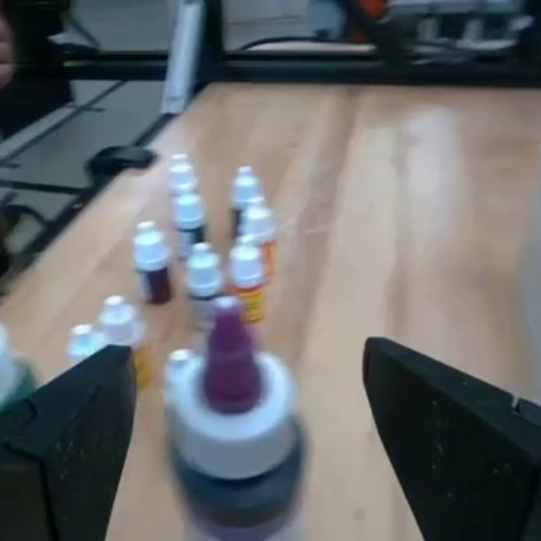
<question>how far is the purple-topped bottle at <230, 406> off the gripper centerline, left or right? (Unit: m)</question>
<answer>0.004 m to the left</answer>
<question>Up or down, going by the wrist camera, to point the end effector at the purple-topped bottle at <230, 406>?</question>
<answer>down</answer>
